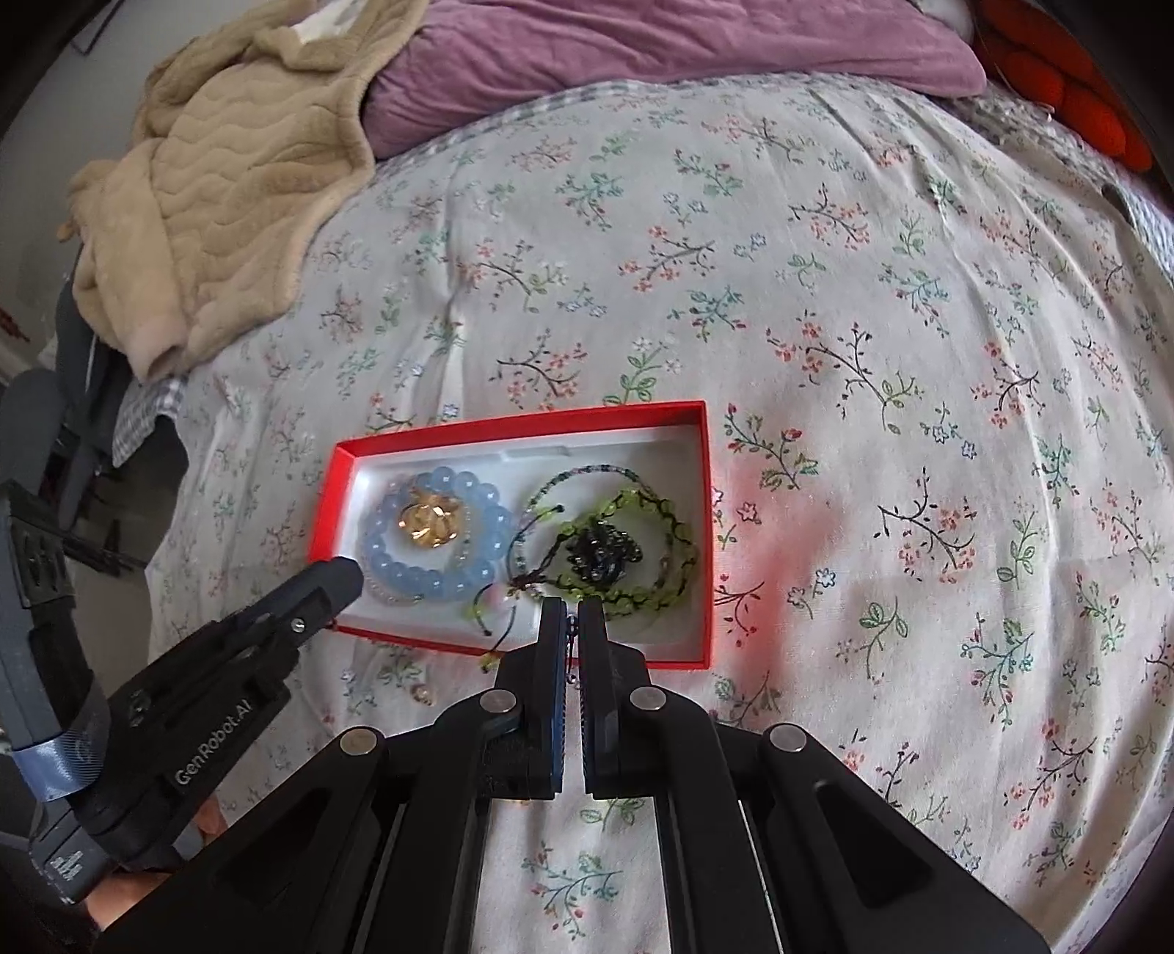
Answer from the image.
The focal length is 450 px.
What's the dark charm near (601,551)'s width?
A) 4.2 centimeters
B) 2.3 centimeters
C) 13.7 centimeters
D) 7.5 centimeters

B)

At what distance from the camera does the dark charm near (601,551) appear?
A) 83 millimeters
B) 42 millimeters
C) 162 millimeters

C)

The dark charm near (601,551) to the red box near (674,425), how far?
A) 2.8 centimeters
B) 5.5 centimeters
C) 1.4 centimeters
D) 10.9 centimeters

B)

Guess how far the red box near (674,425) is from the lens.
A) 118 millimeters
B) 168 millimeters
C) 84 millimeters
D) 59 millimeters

B)

